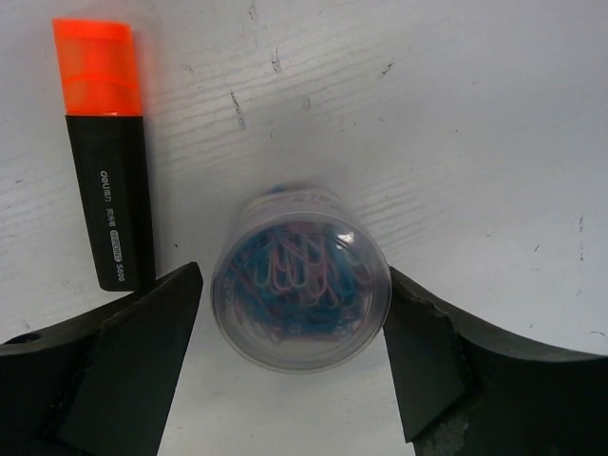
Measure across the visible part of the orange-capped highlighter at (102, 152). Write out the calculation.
Real size ≈ 2.7 cm
Opposite edges: (73, 157), (145, 147)
Size in the image = sqrt((145 - 73)^2 + (157 - 147)^2) = 73 px
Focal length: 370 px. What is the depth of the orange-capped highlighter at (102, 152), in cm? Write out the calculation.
Distance = focal length * real size / size in the image = 370 * 2.7 / 73 = 13.7 cm
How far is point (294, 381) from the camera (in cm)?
19.3
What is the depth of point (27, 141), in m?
0.150
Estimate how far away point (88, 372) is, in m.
0.073
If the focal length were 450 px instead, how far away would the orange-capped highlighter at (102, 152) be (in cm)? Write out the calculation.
Distance = focal length * real size / size in the image = 450 * 2.7 / 73 = 16.6 cm
